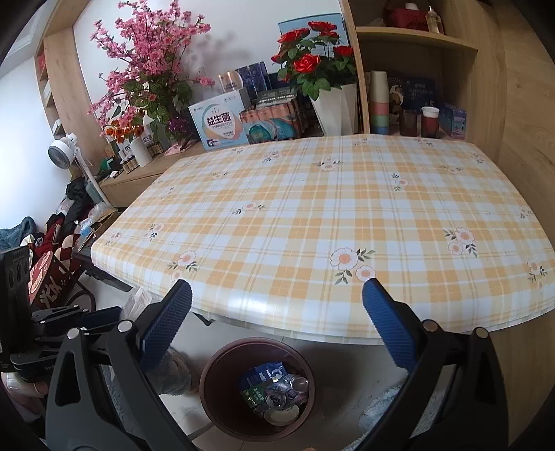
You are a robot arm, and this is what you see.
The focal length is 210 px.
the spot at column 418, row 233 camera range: 0.282 m
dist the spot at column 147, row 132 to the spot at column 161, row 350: 1.541 m
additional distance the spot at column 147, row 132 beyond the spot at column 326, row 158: 0.649 m
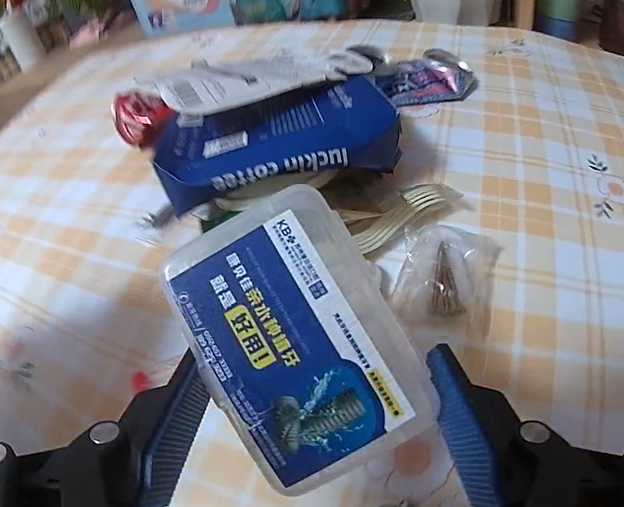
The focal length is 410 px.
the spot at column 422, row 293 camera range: 0.212 m
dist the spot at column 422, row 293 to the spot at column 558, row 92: 0.266 m
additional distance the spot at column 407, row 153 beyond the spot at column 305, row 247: 0.178 m
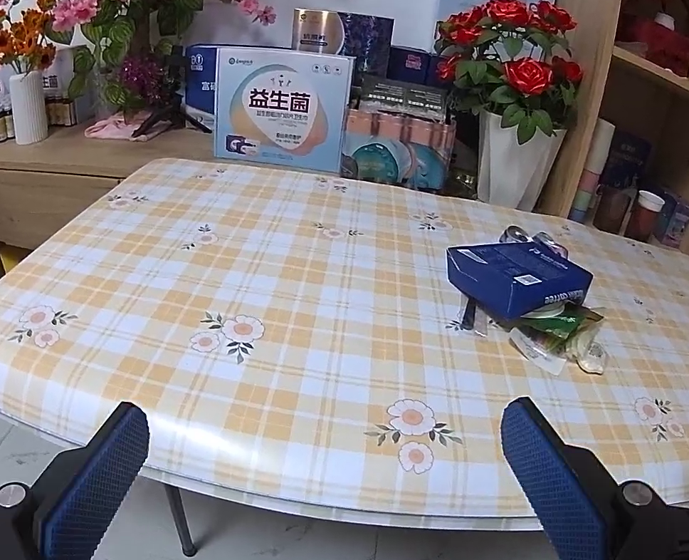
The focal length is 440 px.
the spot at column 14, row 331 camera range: 0.334 m
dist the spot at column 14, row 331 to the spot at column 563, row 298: 0.562 m
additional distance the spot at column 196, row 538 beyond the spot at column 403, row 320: 0.199 m
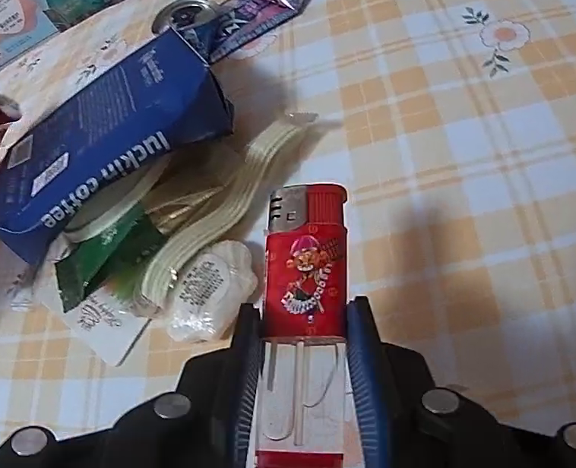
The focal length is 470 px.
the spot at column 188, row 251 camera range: 0.210 m
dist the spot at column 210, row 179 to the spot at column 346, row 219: 0.067 m
